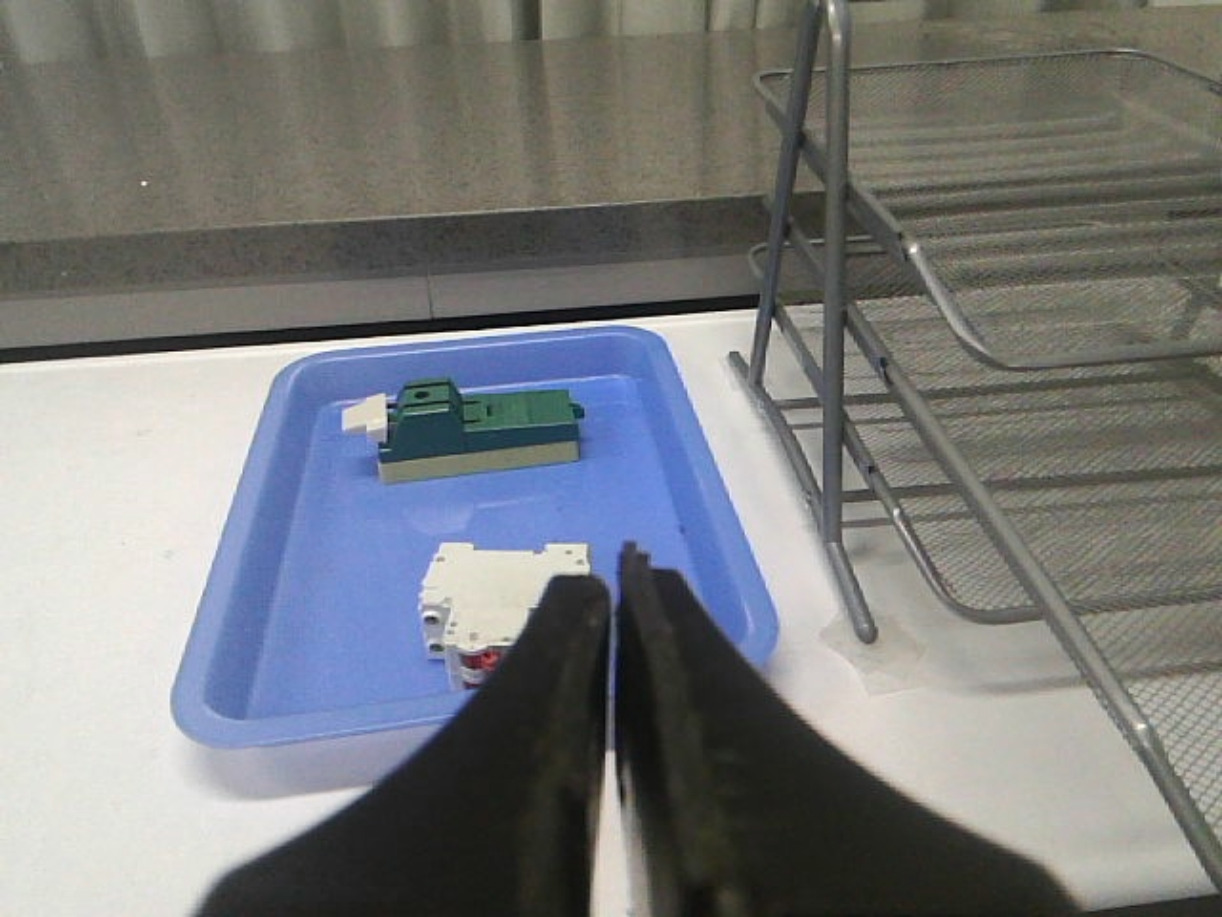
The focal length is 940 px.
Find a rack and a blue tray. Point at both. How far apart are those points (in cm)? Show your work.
Rack: pixel (1024, 409), depth ≈ 58.6 cm
Blue tray: pixel (302, 648), depth ≈ 44.8 cm
Difference in the image plane ≈ 41.7 cm
Depth difference = 58.6 - 44.8 = 13.8 cm
Total distance = √(difference in the image plane² + depth difference²) = √(41.7² + 13.8²) = 43.9 cm
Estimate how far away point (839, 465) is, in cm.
46.8
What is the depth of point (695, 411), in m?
0.61
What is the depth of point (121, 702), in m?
0.43
